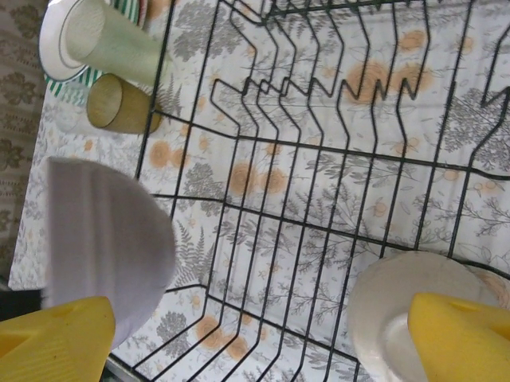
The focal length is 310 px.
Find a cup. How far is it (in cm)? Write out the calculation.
Pixel: (117, 105)
Opposite edges: (112, 130), (123, 81)
Apparent span = √((123 - 112)² + (130 - 81)²) = 50 px
Physical span ≈ 6.4 cm
Depth = focal length · physical span / apparent span = 310 · 6.4 / 50 = 39.7 cm
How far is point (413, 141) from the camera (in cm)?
29.2
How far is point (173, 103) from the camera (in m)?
0.45
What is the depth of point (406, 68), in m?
0.30
